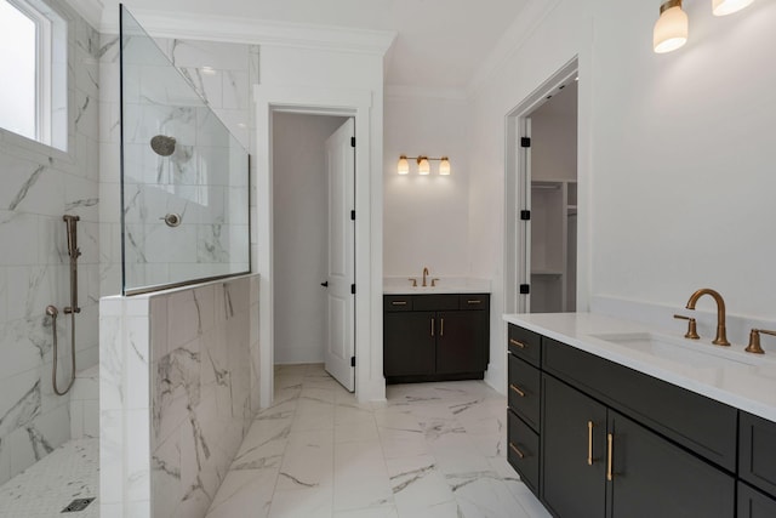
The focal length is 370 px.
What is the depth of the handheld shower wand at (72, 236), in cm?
226.2
